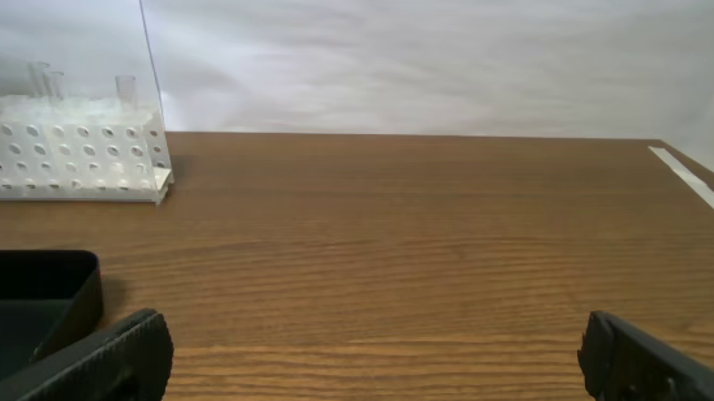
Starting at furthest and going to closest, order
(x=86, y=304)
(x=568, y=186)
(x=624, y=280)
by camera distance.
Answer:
(x=568, y=186) > (x=624, y=280) > (x=86, y=304)

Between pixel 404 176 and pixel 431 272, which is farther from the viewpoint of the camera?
pixel 404 176

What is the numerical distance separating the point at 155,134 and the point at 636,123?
0.688m

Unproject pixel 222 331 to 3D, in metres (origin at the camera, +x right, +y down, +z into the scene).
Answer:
(-0.098, 0.096, 0.315)

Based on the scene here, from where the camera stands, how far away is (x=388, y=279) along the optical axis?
0.370 m

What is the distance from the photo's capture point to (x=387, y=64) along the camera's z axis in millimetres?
585

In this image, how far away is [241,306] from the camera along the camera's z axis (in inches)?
13.23

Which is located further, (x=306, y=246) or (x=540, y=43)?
(x=540, y=43)

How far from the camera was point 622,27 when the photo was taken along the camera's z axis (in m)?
0.578

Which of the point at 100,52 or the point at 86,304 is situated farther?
the point at 100,52

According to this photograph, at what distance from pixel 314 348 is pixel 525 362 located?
15.2 cm

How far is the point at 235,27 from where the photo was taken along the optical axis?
0.547 meters

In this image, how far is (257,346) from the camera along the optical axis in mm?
303

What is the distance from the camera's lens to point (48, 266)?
12.55 inches

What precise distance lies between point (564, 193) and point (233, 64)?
0.454m

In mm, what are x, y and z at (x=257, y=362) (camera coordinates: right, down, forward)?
(-68, 111, 293)

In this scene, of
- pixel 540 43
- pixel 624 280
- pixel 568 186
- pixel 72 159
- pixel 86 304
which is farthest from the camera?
pixel 540 43

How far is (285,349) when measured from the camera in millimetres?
303

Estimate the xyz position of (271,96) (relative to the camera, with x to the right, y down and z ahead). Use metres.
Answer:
(-0.117, -0.143, 0.597)

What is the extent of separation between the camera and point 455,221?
0.450 metres

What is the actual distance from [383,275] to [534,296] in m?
0.130

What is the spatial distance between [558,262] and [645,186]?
241 mm

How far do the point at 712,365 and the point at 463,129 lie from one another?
0.427 m
